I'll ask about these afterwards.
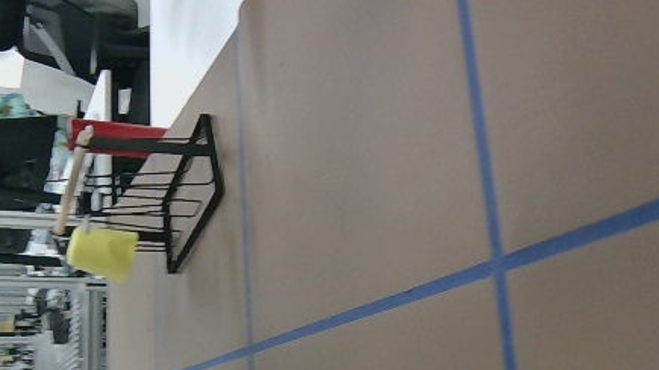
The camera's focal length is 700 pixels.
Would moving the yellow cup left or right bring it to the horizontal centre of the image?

Right.

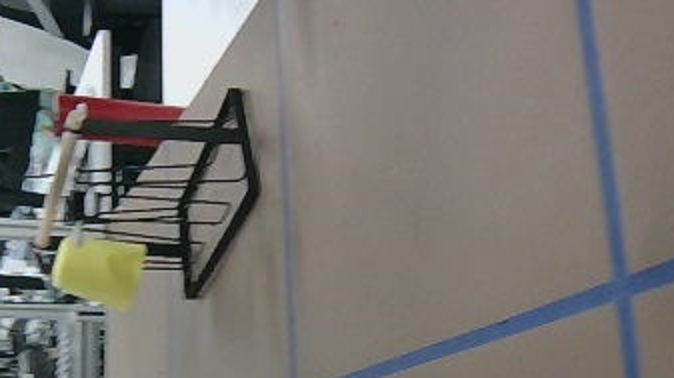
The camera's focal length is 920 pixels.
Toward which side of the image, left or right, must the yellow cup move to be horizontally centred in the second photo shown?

Right.

